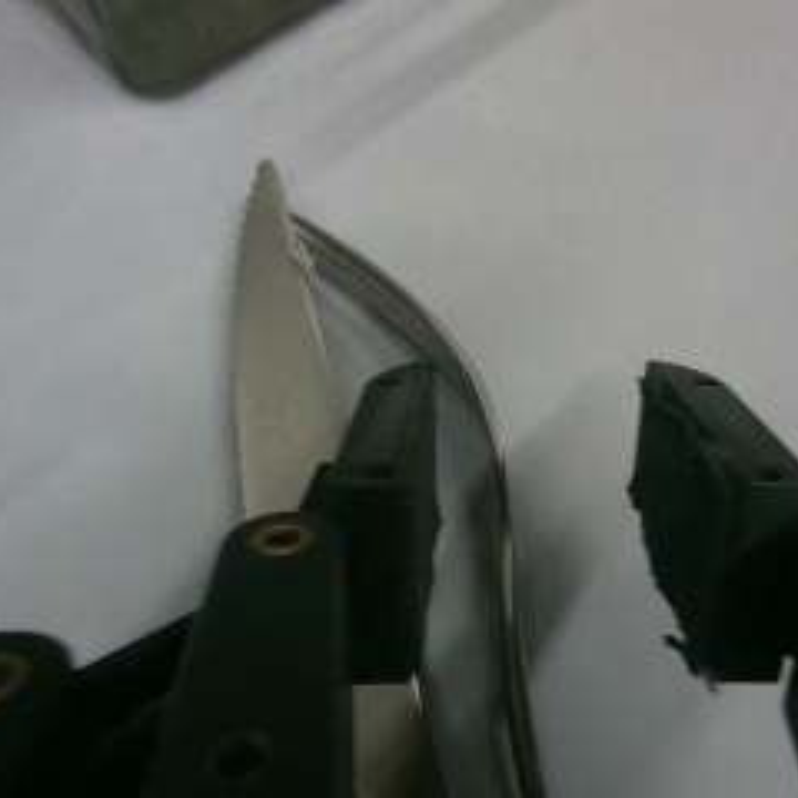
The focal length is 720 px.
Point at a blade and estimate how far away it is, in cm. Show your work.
Position in the image: (287, 390)
Opposite edges: (237, 340), (324, 340)
Size in the image = 324 - 237 = 87 px
Actual size ≈ 1.5 cm
Distance from the camera = focal length · actual size / size in the image = 720 · 1.5 / 87 = 12.4 cm
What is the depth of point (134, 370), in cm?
12.7
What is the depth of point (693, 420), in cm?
8.4
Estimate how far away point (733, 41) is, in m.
0.177
